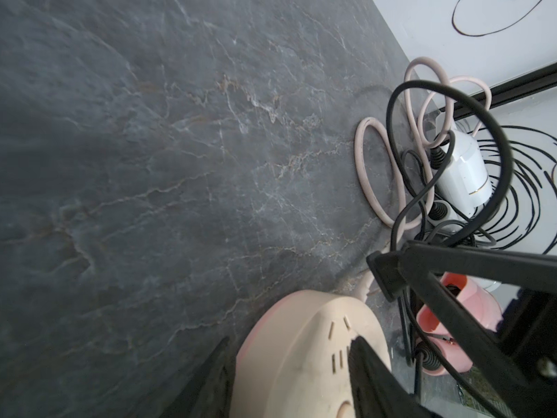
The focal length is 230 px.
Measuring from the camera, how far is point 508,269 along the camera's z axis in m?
0.09

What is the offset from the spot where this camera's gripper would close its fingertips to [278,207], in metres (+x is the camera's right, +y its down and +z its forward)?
(-0.006, -0.052, 0.044)

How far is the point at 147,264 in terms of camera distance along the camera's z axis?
91 millimetres

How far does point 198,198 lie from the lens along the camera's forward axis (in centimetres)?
10.7

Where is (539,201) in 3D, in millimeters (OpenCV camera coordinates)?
(497, -14, 411)

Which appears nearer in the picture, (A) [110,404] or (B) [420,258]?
(A) [110,404]

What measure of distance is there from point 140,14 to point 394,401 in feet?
0.51

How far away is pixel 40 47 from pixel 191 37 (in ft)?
0.19

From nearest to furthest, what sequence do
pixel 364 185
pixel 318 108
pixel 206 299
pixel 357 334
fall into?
pixel 206 299, pixel 357 334, pixel 318 108, pixel 364 185

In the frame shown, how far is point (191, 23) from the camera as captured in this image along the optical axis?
0.382 feet

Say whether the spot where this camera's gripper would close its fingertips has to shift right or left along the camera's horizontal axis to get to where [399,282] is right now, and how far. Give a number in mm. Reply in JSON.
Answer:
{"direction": "right", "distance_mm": 61}

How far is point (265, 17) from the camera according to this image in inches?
5.99

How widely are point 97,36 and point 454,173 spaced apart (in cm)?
41.6

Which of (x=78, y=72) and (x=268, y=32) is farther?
(x=268, y=32)

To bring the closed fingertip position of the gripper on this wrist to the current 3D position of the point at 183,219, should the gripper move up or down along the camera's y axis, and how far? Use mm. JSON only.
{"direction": "up", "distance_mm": 47}

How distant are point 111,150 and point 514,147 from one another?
2.170ft

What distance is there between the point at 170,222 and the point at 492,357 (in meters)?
0.14

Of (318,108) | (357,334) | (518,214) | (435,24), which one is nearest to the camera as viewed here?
(357,334)

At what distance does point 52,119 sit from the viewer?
0.08 metres

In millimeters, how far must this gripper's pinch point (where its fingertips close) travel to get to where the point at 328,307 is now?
27

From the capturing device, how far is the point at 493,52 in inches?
15.56

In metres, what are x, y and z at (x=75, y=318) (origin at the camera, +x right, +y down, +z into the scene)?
(-0.062, 0.032, 0.076)

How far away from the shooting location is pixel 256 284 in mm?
121

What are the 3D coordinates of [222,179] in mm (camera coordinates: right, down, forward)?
(-26, -13, 116)

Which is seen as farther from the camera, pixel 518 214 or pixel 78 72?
pixel 518 214

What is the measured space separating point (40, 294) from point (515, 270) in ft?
0.55

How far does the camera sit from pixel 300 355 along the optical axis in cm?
9.8
